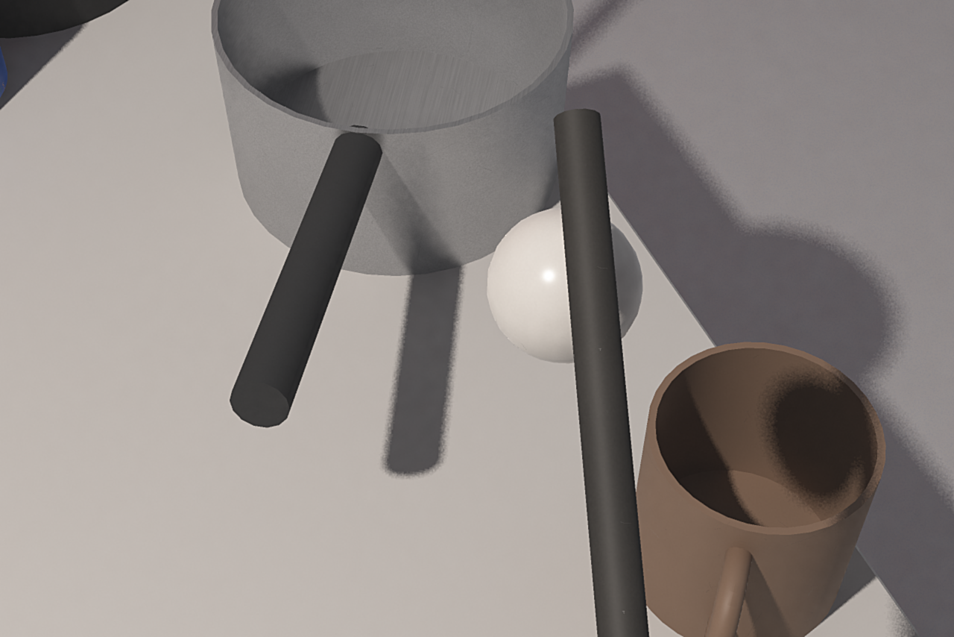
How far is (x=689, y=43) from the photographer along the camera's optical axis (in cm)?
202.0

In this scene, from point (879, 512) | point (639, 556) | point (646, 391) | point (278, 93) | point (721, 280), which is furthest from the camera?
point (721, 280)

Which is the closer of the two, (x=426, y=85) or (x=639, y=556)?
(x=639, y=556)

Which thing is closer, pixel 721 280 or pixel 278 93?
pixel 278 93

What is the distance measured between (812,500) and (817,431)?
41 mm

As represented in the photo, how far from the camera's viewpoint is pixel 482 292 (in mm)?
734

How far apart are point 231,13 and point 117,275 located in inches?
5.45

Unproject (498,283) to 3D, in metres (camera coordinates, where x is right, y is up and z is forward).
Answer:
(0.005, 0.009, 0.383)

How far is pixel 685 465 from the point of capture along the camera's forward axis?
65.4 cm

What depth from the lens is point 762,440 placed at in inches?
25.38

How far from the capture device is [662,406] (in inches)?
23.41

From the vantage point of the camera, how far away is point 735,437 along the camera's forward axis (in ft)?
2.120

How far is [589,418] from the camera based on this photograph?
13.27 inches

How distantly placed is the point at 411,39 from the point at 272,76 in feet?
0.265

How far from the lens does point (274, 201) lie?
2.400 ft

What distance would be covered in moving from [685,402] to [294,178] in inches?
8.45

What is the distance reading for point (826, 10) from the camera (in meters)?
2.068

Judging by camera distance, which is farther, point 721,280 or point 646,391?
point 721,280

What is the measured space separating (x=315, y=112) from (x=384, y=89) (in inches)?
1.59

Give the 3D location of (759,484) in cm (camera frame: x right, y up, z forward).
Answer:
(12.1, -7.1, 66.0)

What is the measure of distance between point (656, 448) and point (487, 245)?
0.203 metres

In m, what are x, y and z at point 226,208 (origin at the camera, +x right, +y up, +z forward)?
(-0.125, 0.055, 0.768)

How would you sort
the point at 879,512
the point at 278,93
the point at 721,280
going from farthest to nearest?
1. the point at 721,280
2. the point at 879,512
3. the point at 278,93
